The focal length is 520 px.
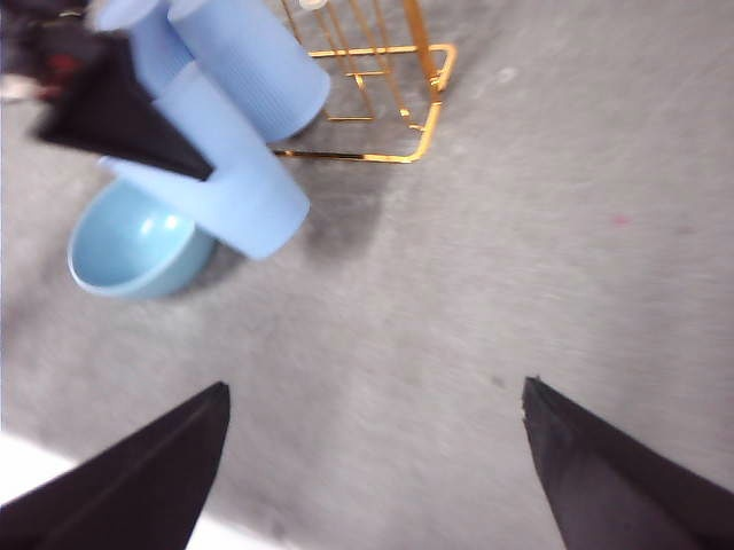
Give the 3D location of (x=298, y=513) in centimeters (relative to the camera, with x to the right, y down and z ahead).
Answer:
(-4.7, 14.7, 31.6)

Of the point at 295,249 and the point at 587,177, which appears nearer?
the point at 587,177

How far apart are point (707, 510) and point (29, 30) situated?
27.4 centimetres

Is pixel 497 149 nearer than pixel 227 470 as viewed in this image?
No

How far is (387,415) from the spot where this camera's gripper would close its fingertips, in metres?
0.214

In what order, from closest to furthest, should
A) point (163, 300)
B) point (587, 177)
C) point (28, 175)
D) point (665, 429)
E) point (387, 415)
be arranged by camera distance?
1. point (665, 429)
2. point (387, 415)
3. point (587, 177)
4. point (163, 300)
5. point (28, 175)

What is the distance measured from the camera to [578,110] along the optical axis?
1.278 ft

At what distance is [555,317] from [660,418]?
7.8 centimetres

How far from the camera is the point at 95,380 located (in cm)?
41.6

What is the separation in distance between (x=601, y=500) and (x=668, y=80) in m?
0.380

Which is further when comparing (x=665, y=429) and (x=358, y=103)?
(x=358, y=103)

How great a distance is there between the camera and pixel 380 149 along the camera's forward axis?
1.431 ft

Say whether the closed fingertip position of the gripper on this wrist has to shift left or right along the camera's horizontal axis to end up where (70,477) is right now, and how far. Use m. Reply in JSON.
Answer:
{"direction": "left", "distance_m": 0.049}

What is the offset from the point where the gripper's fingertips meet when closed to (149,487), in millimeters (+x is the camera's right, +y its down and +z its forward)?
(-39, 6, -36)

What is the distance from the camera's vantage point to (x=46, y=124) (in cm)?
21.6

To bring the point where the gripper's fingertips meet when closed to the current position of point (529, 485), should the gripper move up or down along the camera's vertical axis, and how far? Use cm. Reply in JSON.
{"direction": "down", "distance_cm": 8.7}

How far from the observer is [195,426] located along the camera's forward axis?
10.2 cm

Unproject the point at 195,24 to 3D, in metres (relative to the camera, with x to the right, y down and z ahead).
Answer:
(-0.123, -0.169, 0.353)

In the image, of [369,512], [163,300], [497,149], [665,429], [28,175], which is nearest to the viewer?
[665,429]

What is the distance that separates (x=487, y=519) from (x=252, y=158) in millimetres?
236

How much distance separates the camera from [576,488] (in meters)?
0.096

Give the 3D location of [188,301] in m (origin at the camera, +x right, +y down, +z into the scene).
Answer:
(-0.154, 0.023, 0.425)

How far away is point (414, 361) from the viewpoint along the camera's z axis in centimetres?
33.9

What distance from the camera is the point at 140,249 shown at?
451 mm

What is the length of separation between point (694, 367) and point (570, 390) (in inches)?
2.61

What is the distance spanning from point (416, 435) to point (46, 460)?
291 millimetres

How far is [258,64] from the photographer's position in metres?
0.375
